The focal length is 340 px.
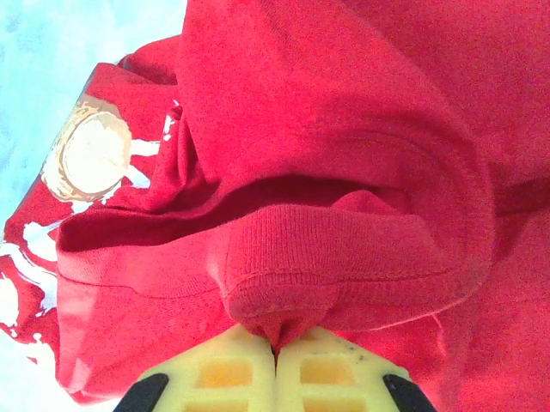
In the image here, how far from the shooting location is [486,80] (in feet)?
0.462

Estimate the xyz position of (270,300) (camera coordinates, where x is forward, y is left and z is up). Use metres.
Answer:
(0.072, 0.001, -0.019)

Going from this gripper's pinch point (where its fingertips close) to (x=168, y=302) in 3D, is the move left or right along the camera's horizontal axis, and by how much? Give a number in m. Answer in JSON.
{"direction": "left", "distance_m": 0.035}

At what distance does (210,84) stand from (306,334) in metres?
0.106

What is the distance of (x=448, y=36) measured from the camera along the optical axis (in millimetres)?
145

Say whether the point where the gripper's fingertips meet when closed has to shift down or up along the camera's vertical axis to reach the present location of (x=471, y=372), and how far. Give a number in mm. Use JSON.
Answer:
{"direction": "down", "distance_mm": 33}

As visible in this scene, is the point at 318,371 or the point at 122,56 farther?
the point at 122,56

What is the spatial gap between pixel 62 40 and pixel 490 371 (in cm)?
39.9

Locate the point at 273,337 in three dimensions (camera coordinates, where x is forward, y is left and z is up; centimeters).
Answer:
(7.6, 0.0, -2.9)

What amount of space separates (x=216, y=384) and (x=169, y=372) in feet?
0.037

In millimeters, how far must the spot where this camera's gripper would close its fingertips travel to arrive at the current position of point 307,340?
19

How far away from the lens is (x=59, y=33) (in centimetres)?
31.0

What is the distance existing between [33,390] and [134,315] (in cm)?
28.3

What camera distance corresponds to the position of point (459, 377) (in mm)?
137

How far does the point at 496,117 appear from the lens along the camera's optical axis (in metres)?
0.140

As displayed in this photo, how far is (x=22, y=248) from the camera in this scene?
17.7 centimetres

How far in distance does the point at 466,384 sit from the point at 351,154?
110mm

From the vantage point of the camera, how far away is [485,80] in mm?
141

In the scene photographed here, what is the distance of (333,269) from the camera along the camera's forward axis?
77 millimetres

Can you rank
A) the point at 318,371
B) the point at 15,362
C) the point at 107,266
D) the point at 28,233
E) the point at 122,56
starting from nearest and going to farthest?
the point at 318,371
the point at 107,266
the point at 28,233
the point at 122,56
the point at 15,362

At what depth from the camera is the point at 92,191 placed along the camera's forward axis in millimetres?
192

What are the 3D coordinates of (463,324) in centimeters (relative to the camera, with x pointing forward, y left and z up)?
(13.7, -7.7, -4.7)

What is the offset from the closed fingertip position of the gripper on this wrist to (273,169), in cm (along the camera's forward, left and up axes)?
(4.5, 0.1, 5.2)

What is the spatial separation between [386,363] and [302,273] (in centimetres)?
2.4

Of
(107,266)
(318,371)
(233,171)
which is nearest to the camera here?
(318,371)

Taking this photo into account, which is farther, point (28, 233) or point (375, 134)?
point (28, 233)
